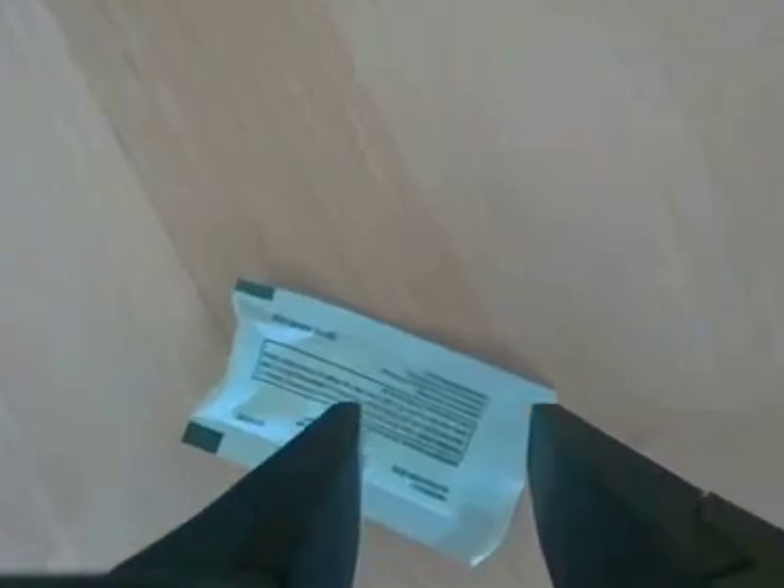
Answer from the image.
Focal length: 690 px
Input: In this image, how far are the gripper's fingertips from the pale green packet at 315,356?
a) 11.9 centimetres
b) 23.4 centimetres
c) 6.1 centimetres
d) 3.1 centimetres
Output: d) 3.1 centimetres
